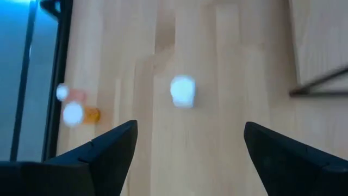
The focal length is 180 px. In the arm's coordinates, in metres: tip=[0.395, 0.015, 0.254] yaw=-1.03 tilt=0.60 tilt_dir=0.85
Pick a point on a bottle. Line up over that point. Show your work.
Bottle: at (182, 91)
Going straight down, the gripper lands at: (207, 136)
Offset right in the picture ≈ -0.035 m
Offset up in the picture ≈ 0.074 m
Picture right, in the arm's axes = (cos(yaw), sin(yaw)) = (cos(-1.03), sin(-1.03)) = (0.515, -0.857)
Picture up, in the arm's axes = (-sin(yaw), cos(yaw)) = (0.857, 0.515)
Move = offset right × picture right + offset up × picture up = -0.035 × (0.515, -0.857) + 0.074 × (0.857, 0.515) = (0.045, 0.068) m
New position = tip + move = (0.395, 0.015) + (0.045, 0.068) = (0.440, 0.083) m
Distance to move = √(0.045² + 0.068²) = 0.082 m
Lined up before the move (within 0.02 m)? 0.082 ≥ 0.02, so no
